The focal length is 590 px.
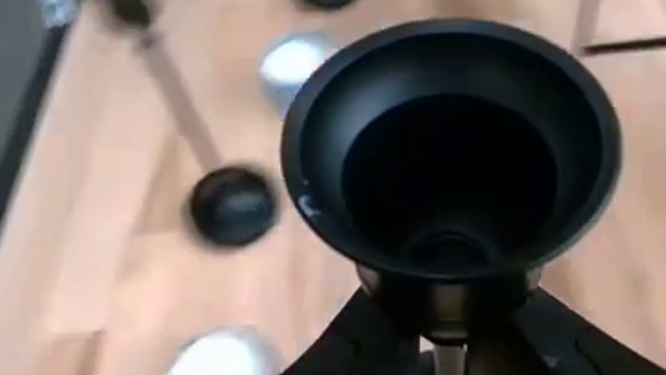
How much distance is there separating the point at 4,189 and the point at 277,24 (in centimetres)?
26.0

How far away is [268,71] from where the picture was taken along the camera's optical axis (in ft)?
1.514

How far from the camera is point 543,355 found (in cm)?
6.4

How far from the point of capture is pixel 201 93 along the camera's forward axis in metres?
0.508

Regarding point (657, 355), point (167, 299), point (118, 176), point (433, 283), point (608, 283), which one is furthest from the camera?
point (118, 176)

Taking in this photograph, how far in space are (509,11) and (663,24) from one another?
133 mm

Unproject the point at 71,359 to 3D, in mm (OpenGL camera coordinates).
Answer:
(-166, -110, -396)

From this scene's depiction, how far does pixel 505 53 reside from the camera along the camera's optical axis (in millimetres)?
78

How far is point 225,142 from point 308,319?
0.167m

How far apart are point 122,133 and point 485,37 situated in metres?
0.460

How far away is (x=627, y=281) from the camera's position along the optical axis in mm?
362

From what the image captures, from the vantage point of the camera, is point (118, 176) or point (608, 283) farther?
point (118, 176)

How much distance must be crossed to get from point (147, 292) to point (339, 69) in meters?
0.369

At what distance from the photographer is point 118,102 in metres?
0.516

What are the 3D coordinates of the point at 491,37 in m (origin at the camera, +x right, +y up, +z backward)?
(0.022, 0.020, -0.078)

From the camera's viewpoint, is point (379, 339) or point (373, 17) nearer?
point (379, 339)

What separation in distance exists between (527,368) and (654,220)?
1.224 feet

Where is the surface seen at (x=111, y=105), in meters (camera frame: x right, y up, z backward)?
(-0.186, 0.069, -0.515)

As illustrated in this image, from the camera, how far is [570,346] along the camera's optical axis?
2.62 inches

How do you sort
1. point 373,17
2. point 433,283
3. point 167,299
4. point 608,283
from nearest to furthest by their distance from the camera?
point 433,283, point 608,283, point 167,299, point 373,17

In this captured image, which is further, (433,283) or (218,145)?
(218,145)

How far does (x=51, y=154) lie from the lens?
19.47 inches

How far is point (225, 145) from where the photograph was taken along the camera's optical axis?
473 millimetres
